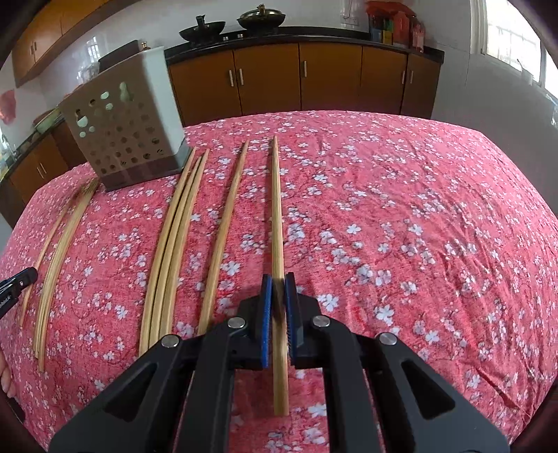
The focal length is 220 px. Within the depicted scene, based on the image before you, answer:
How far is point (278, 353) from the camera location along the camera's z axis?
0.098 meters

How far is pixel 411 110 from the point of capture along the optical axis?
1231 mm

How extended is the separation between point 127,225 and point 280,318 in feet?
0.530

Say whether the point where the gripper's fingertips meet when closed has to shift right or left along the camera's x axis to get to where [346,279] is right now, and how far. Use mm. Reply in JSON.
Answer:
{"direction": "right", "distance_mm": 40}

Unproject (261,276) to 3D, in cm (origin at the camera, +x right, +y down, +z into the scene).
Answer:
(-1.1, 3.1, 13.0)

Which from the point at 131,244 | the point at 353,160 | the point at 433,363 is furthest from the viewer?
the point at 353,160

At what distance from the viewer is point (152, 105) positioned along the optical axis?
14.9 cm

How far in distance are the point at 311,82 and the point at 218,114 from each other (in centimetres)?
59.0

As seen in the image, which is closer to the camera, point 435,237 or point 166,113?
point 435,237

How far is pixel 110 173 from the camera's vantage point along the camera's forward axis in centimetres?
19.2

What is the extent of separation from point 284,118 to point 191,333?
0.285 metres

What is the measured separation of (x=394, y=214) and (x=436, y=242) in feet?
0.138

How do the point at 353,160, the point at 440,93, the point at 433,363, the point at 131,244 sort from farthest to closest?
the point at 440,93, the point at 353,160, the point at 131,244, the point at 433,363

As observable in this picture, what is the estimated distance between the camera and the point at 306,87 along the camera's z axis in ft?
3.566

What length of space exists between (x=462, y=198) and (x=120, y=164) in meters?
0.377

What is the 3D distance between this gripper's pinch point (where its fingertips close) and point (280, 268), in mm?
11

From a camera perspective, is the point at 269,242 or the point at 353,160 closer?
the point at 269,242

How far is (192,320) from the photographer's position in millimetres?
112

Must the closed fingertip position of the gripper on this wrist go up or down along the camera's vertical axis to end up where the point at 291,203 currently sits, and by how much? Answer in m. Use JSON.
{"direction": "up", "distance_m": 0.054}

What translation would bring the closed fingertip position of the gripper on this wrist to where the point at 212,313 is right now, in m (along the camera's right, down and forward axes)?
(-0.040, 0.015, -0.015)

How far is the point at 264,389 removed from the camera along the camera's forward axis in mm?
86

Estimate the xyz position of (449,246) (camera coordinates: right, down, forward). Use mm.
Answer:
(134, 16, 130)

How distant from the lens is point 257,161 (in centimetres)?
21.2

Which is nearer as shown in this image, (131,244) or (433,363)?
(433,363)

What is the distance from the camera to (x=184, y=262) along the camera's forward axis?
0.139 meters

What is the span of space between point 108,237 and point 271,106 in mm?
1250

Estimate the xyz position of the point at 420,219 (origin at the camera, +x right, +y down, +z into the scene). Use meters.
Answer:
(0.117, -0.006, 0.150)
